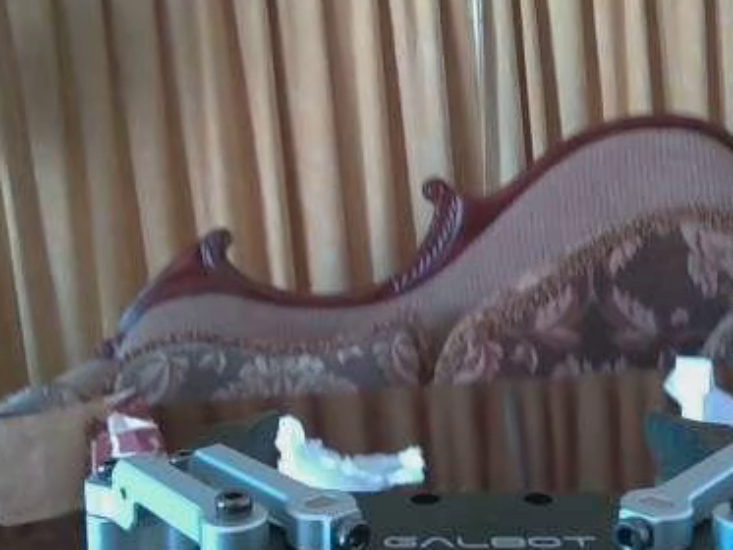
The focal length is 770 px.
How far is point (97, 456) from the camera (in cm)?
48.3
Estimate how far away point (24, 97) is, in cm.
245.9
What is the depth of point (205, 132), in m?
2.45
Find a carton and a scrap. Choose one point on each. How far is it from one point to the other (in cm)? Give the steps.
Carton: at (52, 462), depth: about 50.4 cm
Scrap: at (344, 462), depth: about 49.3 cm
Gap across the image: about 19.5 cm
Depth gap = 50.4 - 49.3 = 1.1 cm
Straight-line distance = sqrt(gap across the image^2 + depth gap^2) = sqrt(19.5^2 + 1.1^2) = 19.5 cm
